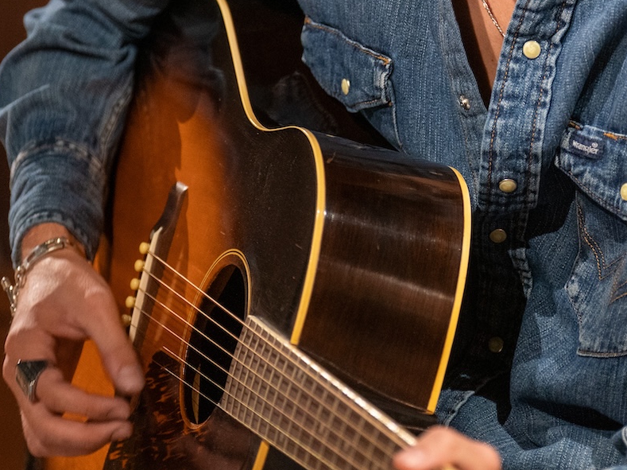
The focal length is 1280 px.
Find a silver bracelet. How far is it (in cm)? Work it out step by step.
Location: (31, 262)
Edges: (6, 293), (59, 237)
Apparent size = √((59 - 6)² + (293 - 237)²) = 77 px
Physical size ≈ 5.4 cm
Distance from the camera = focal length × physical size / apparent size = 1280 × 5.4 / 77 = 89.8 cm
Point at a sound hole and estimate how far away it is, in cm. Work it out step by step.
Location: (214, 343)
Edges: (193, 422), (234, 265)
Apparent size = √((234 - 193)² + (422 - 265)²) = 162 px
Physical size ≈ 10.1 cm
Distance from the camera = focal length × physical size / apparent size = 1280 × 10.1 / 162 = 79.8 cm
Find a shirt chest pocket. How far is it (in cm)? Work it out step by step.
Location: (620, 235)
Edges: (615, 354), (622, 134)
Apparent size = √((622 - 615)² + (354 - 134)²) = 220 px
Physical size ≈ 13.2 cm
Distance from the camera = focal length × physical size / apparent size = 1280 × 13.2 / 220 = 76.8 cm
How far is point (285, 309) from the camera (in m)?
0.712
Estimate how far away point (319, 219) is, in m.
0.718
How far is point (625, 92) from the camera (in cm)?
75.9
